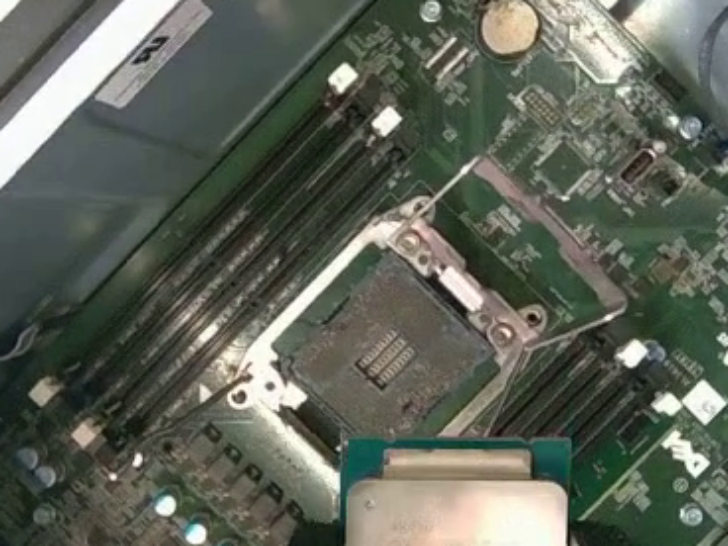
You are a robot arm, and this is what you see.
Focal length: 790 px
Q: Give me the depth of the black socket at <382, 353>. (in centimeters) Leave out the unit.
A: 28.2
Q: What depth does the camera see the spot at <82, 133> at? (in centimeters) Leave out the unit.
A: 17.1
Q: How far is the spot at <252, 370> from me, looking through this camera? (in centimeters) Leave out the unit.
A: 28.5
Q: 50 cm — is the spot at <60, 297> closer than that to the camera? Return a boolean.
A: true
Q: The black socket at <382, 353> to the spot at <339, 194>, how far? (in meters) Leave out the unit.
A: 0.059
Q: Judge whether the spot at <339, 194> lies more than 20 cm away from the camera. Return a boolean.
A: true
